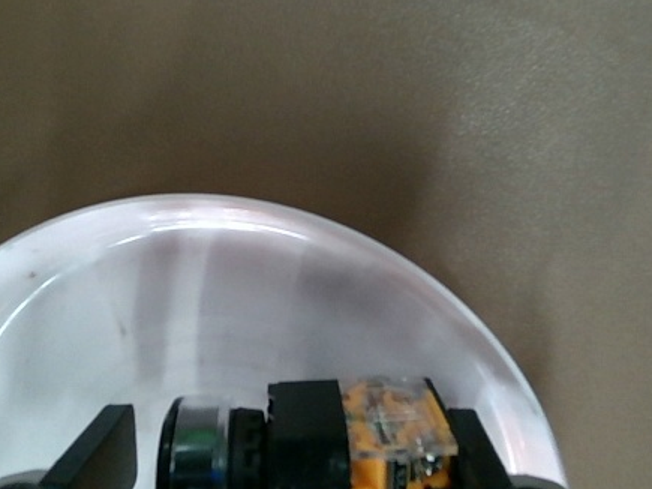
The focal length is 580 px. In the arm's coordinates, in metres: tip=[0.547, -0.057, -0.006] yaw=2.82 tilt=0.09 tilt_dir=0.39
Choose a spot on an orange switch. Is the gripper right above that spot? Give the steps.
Orange switch: pixel (355, 459)
Going straight down, the gripper lands at: (296, 426)
Error right in the picture ≈ 0.018 m
Error up in the picture ≈ 0.013 m, ignoring height (the point only appears below the landing spot because of the viewpoint)
Picture right, in the arm's axes = (cos(yaw), sin(yaw)) = (cos(2.82), sin(2.82)) = (-0.949, 0.316)
Picture up, in the arm's axes = (-sin(yaw), cos(yaw)) = (-0.316, -0.949)
Move = error right · picture right + error up · picture up = 0.018 · (-0.949, 0.316) + 0.013 · (-0.316, -0.949) = (-0.021, -0.007) m
Goal = tip + move = (0.547, -0.057) + (-0.021, -0.007) = (0.526, -0.064) m
Length of the move = √((-0.021)² + (-0.007)²) = 0.022 m
Lined up (within 0.02 m)? 0.022 ≥ 0.02, so no
